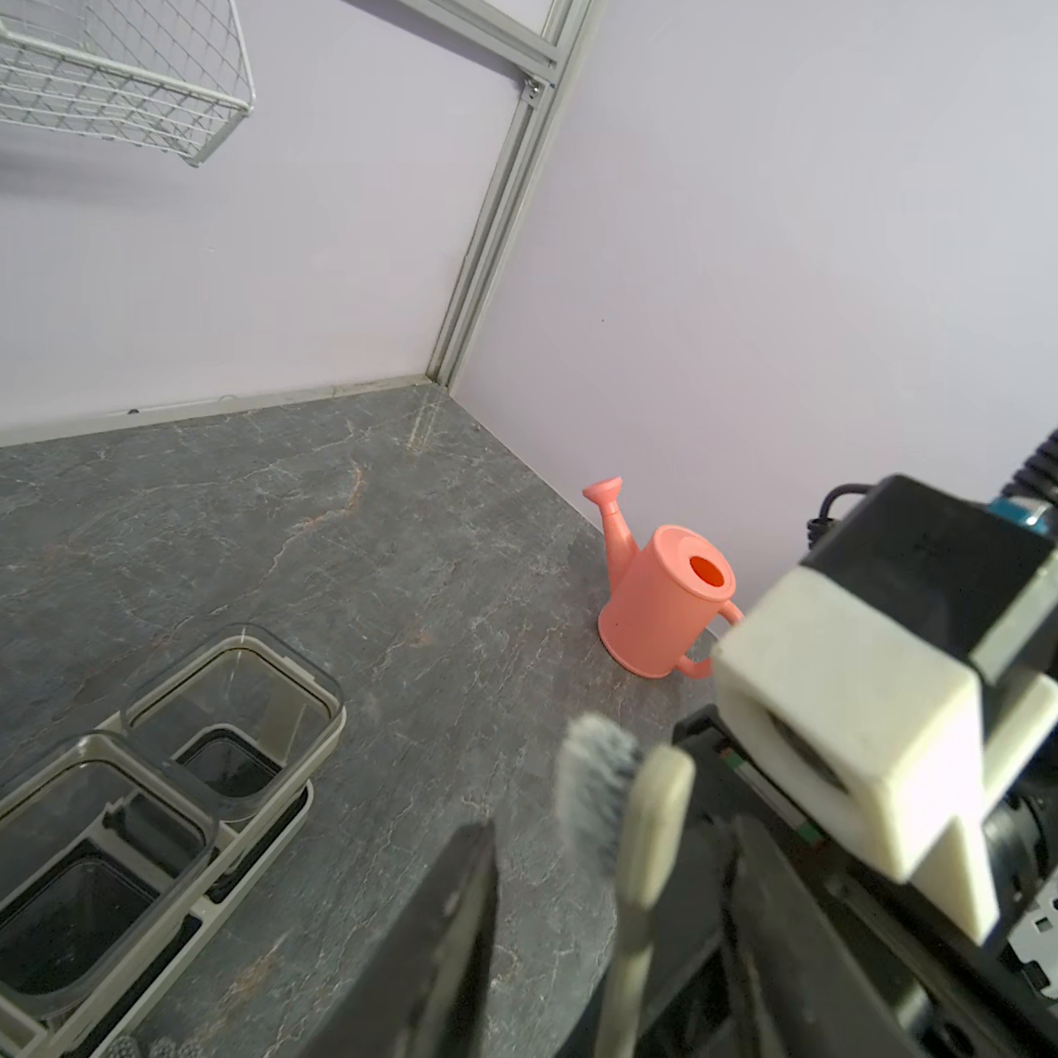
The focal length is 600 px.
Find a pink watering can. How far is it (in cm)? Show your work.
Location: (674, 581)
Endpoints: (611, 582), (730, 569)
Apparent size = sqrt((730 - 611)^2 + (582 - 569)^2) = 120 px
True size: about 11.8 cm
Depth = focal length * true size / apparent size = 600 * 11.8 / 120 = 59.0 cm
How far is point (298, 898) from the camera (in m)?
0.339
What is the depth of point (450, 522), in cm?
63.6
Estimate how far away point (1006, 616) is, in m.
0.085
